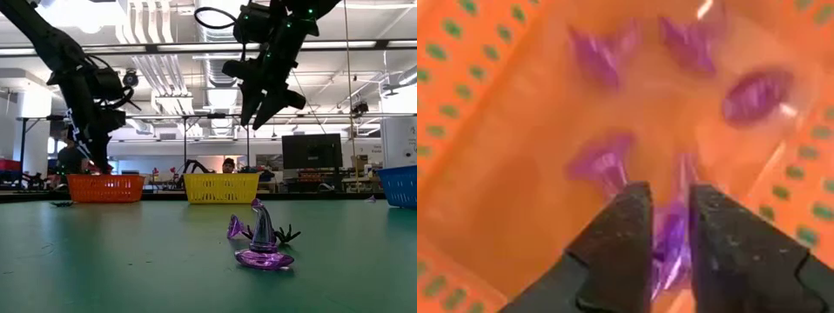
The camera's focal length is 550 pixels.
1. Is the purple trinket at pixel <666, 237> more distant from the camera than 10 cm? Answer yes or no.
Yes.
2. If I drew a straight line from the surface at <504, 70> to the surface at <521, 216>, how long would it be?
4.6 cm.
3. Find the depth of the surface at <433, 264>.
16.8 cm.
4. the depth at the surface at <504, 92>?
16.9 cm.
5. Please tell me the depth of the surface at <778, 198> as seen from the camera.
16.1 cm.
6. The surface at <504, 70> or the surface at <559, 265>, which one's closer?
The surface at <559, 265>.
